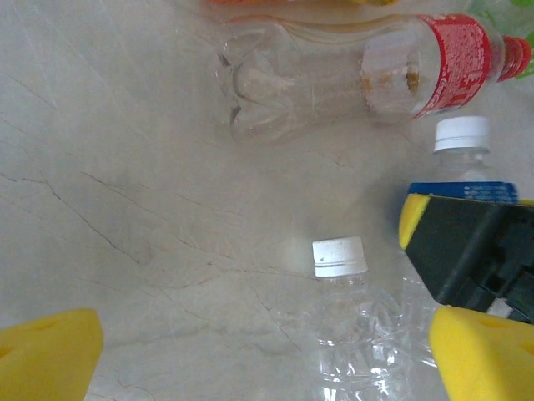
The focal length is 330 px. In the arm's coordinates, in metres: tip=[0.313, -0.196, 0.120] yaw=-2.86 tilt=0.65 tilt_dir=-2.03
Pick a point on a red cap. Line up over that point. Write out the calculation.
Red cap: at (518, 52)
Where the gripper would land: (181, 267)
Offset right in the picture ≈ 0.233 m
Offset up in the picture ≈ 0.143 m
Picture right, in the arm's axes = (cos(yaw), sin(yaw)) = (cos(-2.86), sin(-2.86)) = (-0.961, -0.278)
Picture up, in the arm's axes = (-sin(yaw), cos(yaw)) = (0.278, -0.961)
Move = offset right × picture right + offset up × picture up = 0.233 × (-0.961, -0.278) + 0.143 × (0.278, -0.961) = (-0.184, -0.202) m
Target = tip + move = (0.313, -0.196) + (-0.184, -0.202) = (0.129, -0.398) m
Distance to move = √((-0.184)² + (-0.202)²) = 0.273 m
Already lined up (within 0.02 m)? 0.273 ≥ 0.02, so no
